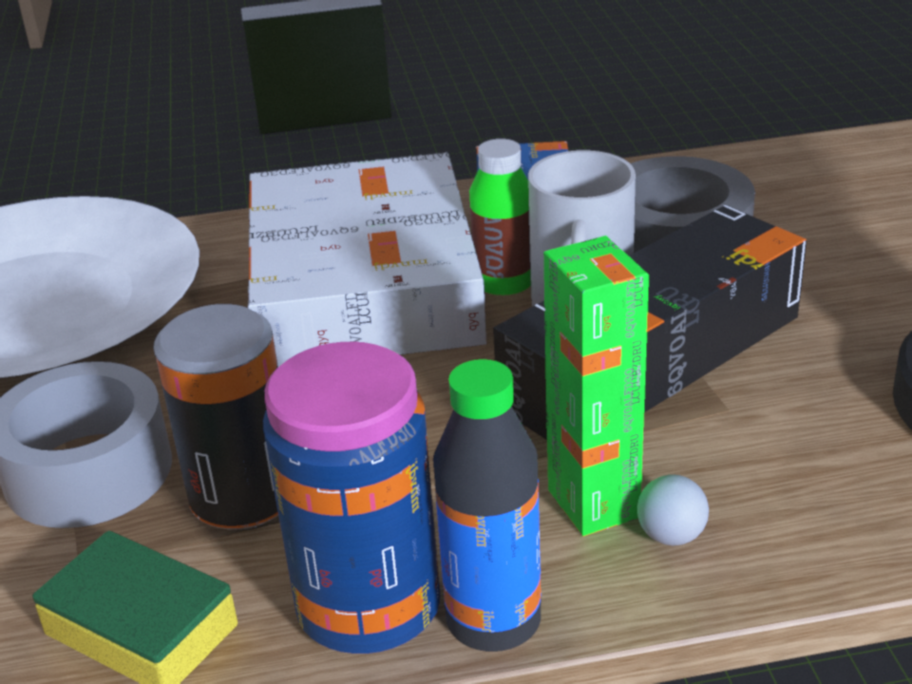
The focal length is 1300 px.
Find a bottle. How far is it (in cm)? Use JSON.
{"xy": [502, 218], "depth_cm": 93.4}
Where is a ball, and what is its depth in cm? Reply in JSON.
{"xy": [673, 509], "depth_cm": 71.9}
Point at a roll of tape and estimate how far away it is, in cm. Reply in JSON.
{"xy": [90, 469], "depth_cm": 76.3}
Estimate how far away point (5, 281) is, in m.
1.019
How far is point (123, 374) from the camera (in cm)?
82.8
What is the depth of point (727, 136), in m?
3.148
